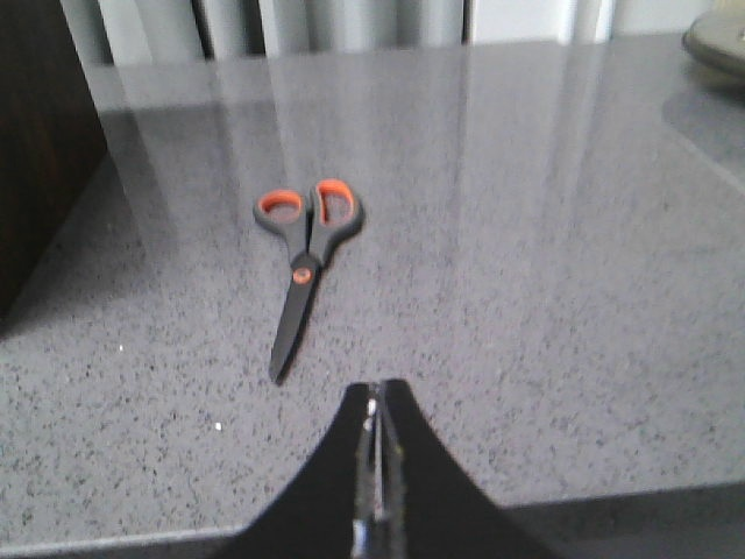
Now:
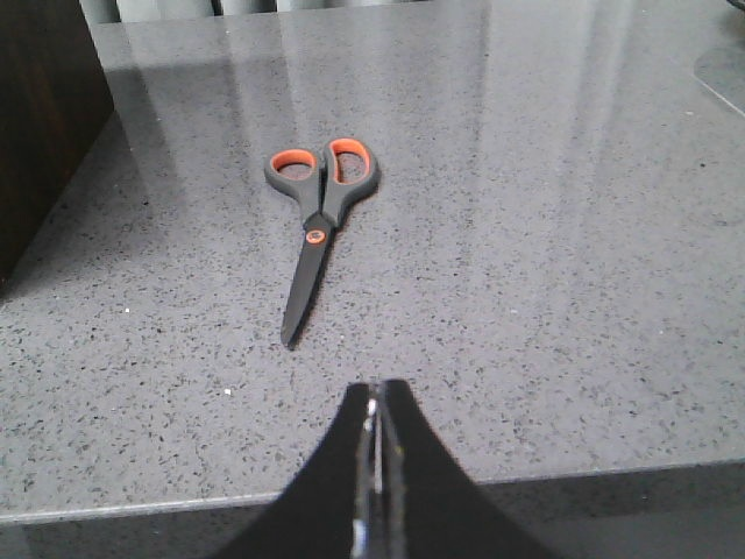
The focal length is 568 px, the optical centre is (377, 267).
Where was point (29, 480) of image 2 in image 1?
[28, 514]
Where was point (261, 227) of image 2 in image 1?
[250, 266]
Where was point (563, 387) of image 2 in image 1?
[536, 418]
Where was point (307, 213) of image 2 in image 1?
[294, 252]
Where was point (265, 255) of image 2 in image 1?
[254, 293]
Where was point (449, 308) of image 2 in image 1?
[429, 343]
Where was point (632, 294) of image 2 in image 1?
[600, 329]
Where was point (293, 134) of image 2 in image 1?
[281, 175]
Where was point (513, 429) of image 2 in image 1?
[489, 459]
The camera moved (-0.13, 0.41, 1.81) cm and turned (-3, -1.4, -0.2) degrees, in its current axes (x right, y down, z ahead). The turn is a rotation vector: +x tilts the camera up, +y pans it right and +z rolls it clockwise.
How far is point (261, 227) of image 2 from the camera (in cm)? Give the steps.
Match in image 1: (250, 266)
Lens distortion: small
Corrected for the turn = (250, 266) rotated by (3, 1.4, 0.2) degrees = (264, 236)
Disparity in y = 236 − 227 = 9 px, too small to triangulate
Estimated depth ≈ 35.9 cm
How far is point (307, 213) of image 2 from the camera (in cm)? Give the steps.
Match in image 1: (294, 252)
Lens distortion: small
Corrected for the turn = (294, 252) rotated by (3, 1.4, 0.2) degrees = (308, 222)
Disparity in y = 222 − 213 = 9 px, too small to triangulate
Estimated depth ≈ 35.3 cm
